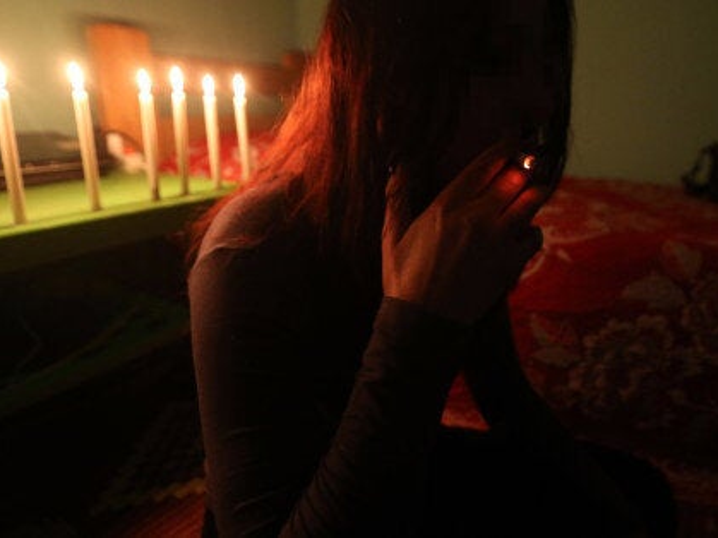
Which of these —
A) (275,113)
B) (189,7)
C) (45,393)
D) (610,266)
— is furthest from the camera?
(275,113)

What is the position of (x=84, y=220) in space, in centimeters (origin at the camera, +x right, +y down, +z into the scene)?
(-44, -8, 93)

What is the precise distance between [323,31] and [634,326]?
98 centimetres

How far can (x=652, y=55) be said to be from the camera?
2.19 metres

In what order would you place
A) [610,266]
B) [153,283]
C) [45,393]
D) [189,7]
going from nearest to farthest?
[45,393] < [610,266] < [153,283] < [189,7]

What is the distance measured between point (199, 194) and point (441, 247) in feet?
2.73

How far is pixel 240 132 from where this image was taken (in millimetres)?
1183

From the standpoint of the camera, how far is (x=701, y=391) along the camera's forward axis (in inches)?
45.0

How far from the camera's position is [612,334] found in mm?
1213

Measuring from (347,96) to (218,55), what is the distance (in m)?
1.86

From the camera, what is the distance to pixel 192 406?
1.51 m

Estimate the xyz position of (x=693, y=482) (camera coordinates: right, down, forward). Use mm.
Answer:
(767, 491, 1150)

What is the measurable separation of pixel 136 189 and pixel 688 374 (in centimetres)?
128

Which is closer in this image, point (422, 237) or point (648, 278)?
point (422, 237)

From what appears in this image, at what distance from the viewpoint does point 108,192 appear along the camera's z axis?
3.77ft

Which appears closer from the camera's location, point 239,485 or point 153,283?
point 239,485

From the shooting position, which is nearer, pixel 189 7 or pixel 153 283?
pixel 153 283

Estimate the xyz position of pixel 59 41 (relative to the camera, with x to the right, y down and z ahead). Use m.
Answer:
(-0.83, -0.64, 1.63)

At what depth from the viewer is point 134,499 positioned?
4.01 feet

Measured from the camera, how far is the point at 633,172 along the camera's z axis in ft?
7.72

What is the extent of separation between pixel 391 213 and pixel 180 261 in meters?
1.14

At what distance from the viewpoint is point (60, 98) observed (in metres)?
1.64

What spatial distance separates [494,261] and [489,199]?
0.06m
